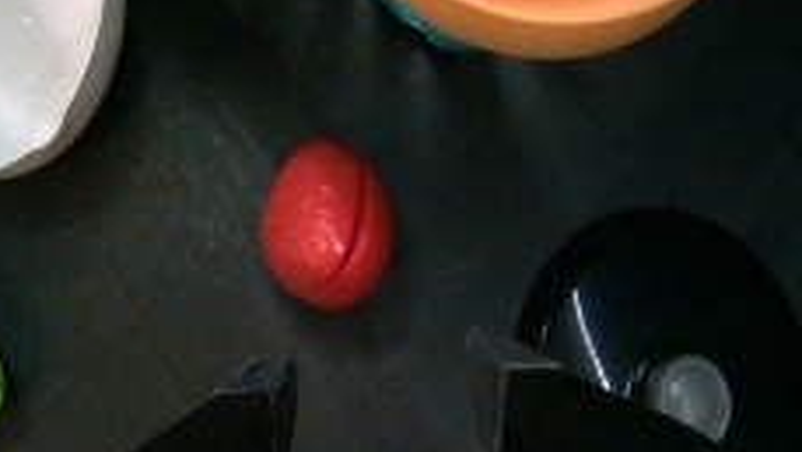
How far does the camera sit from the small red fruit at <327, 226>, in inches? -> 7.9 in
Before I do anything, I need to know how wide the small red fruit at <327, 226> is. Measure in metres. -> 0.051 m
